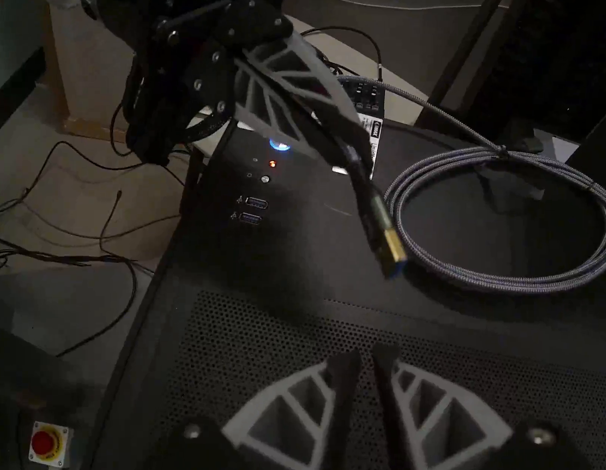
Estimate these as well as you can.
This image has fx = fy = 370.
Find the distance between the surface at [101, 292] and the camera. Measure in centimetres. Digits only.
83
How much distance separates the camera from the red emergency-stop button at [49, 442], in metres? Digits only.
0.59
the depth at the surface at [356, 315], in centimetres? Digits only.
22
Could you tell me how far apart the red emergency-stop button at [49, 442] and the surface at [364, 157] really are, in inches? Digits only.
30
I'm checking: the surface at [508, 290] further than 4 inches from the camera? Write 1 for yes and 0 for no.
1
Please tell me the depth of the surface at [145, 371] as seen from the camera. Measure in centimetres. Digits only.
19
